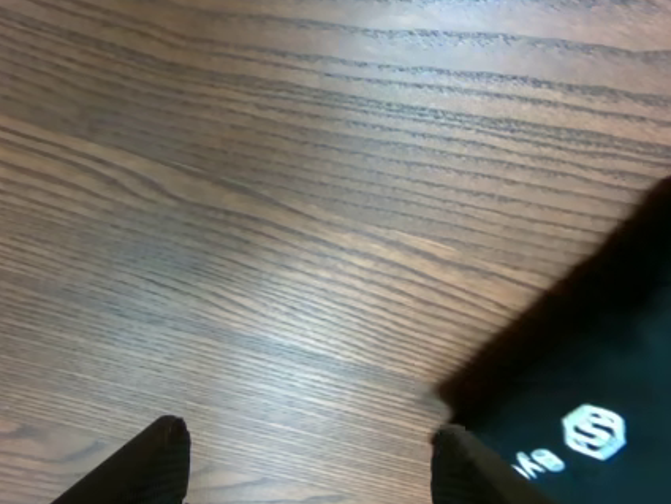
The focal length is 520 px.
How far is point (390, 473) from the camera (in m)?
0.296
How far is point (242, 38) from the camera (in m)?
0.199
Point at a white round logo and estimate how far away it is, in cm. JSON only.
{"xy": [595, 430], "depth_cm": 23.4}
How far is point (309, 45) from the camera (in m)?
0.201
